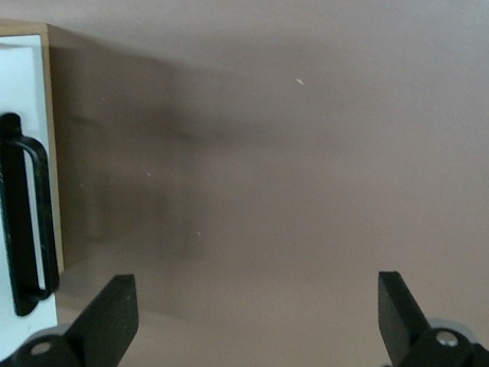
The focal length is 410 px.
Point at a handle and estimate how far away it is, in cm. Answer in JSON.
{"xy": [12, 144], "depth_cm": 34.6}
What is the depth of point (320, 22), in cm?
43.2
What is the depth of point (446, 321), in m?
0.493
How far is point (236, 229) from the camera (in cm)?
51.5
